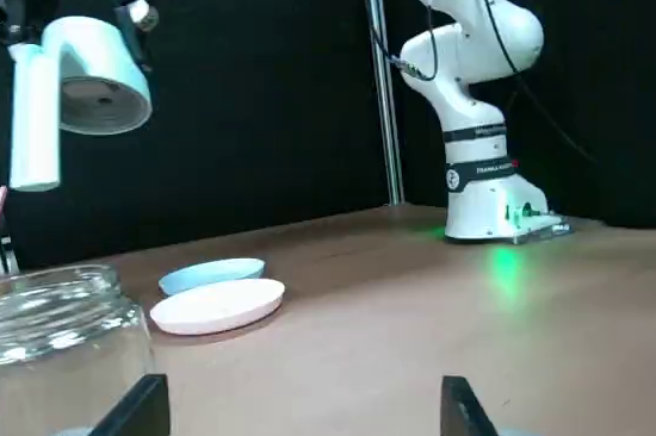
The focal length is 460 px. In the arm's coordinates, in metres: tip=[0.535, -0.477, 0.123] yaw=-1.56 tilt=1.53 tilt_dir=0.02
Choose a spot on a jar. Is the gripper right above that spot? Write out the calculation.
Jar: pixel (45, 369)
Spot straight below the gripper: below the picture
Error right in the picture ~ -0.090 m
Error up in the picture ~ 0.003 m
Picture right, in the arm's axes = (cos(yaw), sin(yaw)) = (cos(-1.56), sin(-1.56)) = (0.011, -1.000)
Picture up, in the arm's axes = (-sin(yaw), cos(yaw)) = (1.000, 0.011)
Move = error right * picture right + error up * picture up = -0.090 * (0.011, -1.000) + 0.003 * (1.000, 0.011) = (0.002, 0.090) m
New position = tip + move = (0.535, -0.477) + (0.002, 0.090) = (0.537, -0.387) m
Distance to move = sqrt(0.002**2 + 0.090**2) = 0.090 m
Lined up (within 0.02 m)? 0.090 >= 0.02, so no
